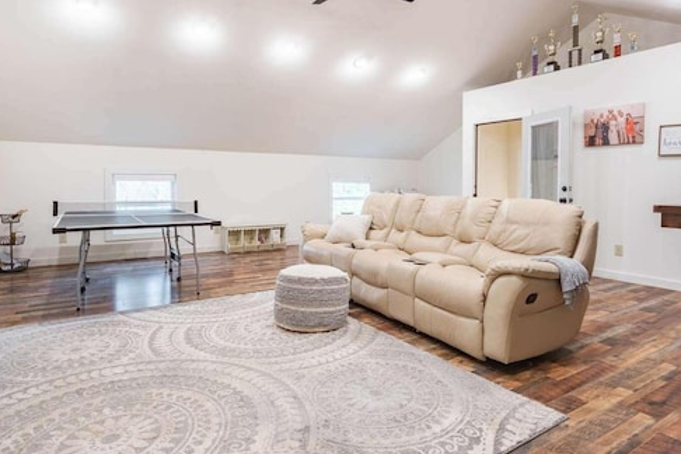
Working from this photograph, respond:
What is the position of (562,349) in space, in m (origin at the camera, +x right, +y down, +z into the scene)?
(1.50, 0.82, 2.93)

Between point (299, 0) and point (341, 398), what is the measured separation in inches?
160

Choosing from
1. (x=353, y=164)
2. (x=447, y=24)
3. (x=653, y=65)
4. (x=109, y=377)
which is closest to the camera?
(x=109, y=377)

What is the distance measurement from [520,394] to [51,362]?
272 cm

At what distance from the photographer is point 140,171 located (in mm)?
6276

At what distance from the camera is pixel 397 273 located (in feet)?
11.0

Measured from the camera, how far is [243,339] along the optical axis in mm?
3116

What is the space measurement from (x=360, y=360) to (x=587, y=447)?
1.29 m

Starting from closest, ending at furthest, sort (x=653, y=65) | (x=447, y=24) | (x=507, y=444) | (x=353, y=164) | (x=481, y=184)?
(x=507, y=444), (x=653, y=65), (x=447, y=24), (x=481, y=184), (x=353, y=164)

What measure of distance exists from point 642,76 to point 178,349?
16.6 feet

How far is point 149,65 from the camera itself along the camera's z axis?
16.4ft

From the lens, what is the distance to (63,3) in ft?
13.5

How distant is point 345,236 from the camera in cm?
439

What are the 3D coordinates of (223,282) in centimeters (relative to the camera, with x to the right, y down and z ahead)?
(-125, 59, 483)

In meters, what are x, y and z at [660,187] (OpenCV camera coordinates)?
(3.30, -0.41, 4.32)

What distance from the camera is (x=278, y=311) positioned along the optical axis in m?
3.36

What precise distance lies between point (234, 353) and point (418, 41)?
459 cm

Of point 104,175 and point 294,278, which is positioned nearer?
point 294,278

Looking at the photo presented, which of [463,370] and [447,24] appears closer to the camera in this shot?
[463,370]

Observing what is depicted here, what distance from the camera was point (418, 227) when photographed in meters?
4.11

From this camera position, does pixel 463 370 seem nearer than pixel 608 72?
Yes

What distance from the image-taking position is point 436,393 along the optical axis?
2.33 meters

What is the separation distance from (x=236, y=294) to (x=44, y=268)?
2.93m
